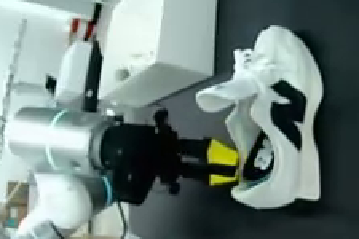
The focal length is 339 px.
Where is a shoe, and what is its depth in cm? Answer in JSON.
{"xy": [276, 129], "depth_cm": 44.7}
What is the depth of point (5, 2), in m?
4.207
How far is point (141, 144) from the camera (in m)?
0.439
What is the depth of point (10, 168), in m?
3.955
